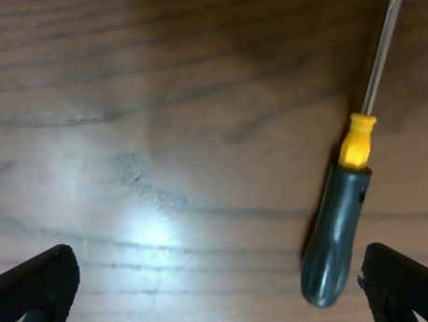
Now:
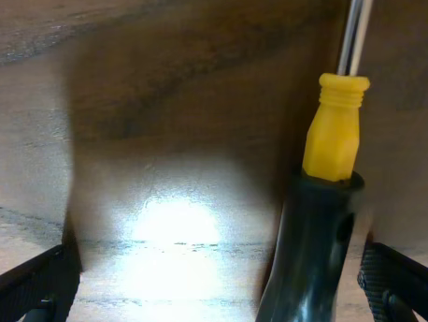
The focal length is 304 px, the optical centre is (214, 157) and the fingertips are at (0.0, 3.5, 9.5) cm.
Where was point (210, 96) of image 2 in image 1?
[290, 122]
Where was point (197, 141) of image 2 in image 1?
[281, 146]
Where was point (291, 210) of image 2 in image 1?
[330, 182]
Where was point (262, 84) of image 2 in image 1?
[318, 116]
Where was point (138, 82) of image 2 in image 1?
[251, 113]
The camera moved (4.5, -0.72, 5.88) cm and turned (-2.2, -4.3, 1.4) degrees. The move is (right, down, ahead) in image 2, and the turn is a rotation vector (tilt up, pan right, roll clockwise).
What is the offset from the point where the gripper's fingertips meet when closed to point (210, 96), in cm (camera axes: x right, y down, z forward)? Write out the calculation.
In image 1: (290, 122)
Lens distortion: small
With the camera's turn undone = (290, 122) rotated by (2.2, 4.3, -1.4) degrees = (314, 107)
Disparity in x = 314 − 210 = 104 px
Pixels from centre = 314 − 214 = 100 px
Depth = (focal length × move right − pixels from centre × move ahead) / disparity = (304 × 4.5 − 100 × 5.88) / 104 = (1368 − 588) / 104 = 780 / 104 = 7.5 cm
Right of the camera = (x − centre x) × depth / focal length = (210 − 214) × 7.5 / 304 = -0.1 cm
Down from the camera = (y − centre y) × depth / focal length = (96 − 157) × 7.5 / 304 = -1.5 cm
Offset = (right, down, depth) − fingertips = (-0.1, -1.5, 7.5) − (0.0, 3.5, 9.5) = (-0.1, -5.0, -2.0) cm
If I closed now, would that point be between the fingertips? no
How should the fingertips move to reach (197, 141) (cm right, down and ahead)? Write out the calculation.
In image 1: (281, 146)
Lens distortion: small
With the camera's turn undone = (281, 146) rotated by (2.2, 4.3, -1.4) degrees = (305, 132)
Disparity in x = 305 − 197 = 108 px
Pixels from centre = 305 − 214 = 91 px
Depth = (focal length × move right − pixels from centre × move ahead) / disparity = (304 × 4.5 − 91 × 5.88) / 108 = (1368 − 535.08) / 108 = 832.92 / 108 = 7.7 cm
Right of the camera = (x − centre x) × depth / focal length = (197 − 214) × 7.7 / 304 = -0.4 cm
Down from the camera = (y − centre y) × depth / focal length = (141 − 157) × 7.7 / 304 = -0.4 cm
Offset = (right, down, depth) − fingertips = (-0.4, -0.4, 7.7) − (0.0, 3.5, 9.5) = (-0.4, -3.9, -1.8) cm
If I closed now, would that point be between the fingertips? no
